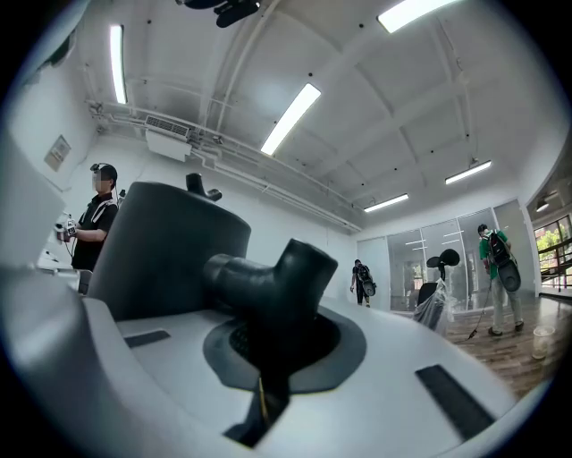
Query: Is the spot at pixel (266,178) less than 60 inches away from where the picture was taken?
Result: no
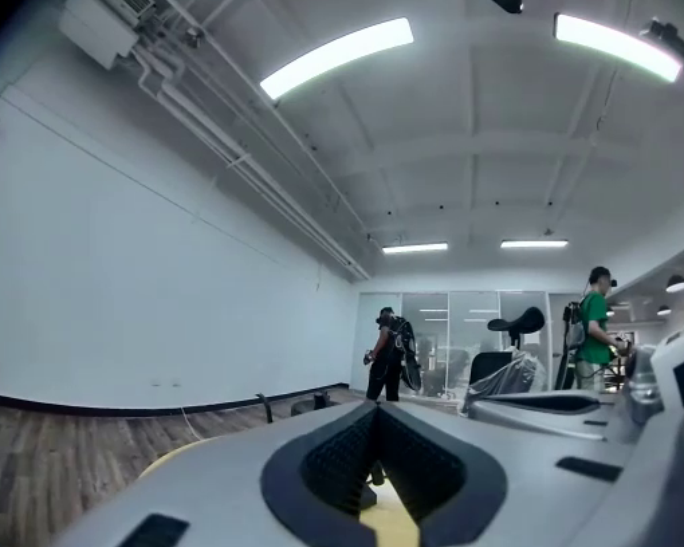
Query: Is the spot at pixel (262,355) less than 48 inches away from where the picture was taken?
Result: no
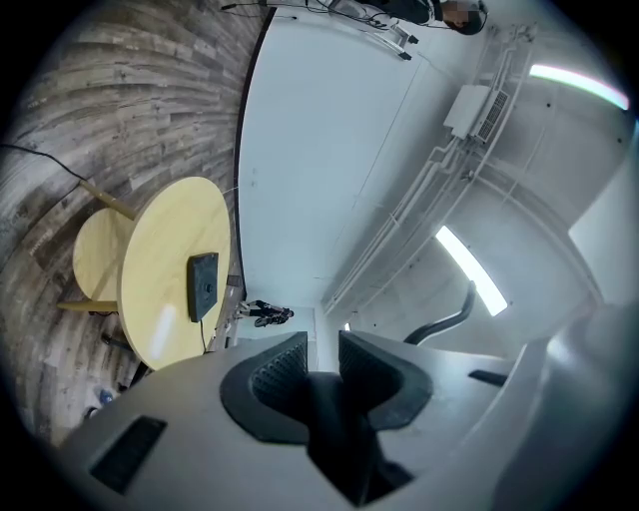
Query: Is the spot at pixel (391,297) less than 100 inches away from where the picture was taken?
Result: no
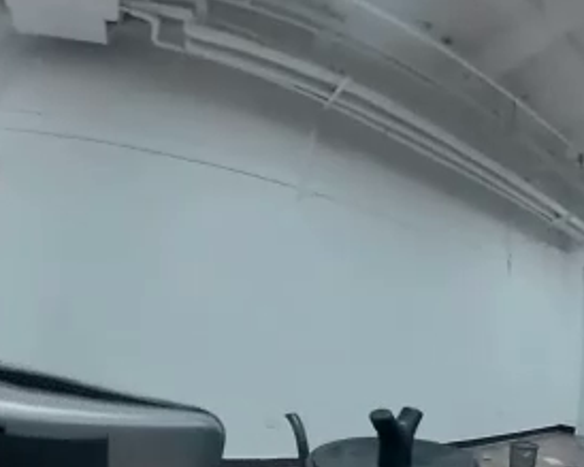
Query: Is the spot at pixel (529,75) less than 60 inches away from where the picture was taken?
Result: no
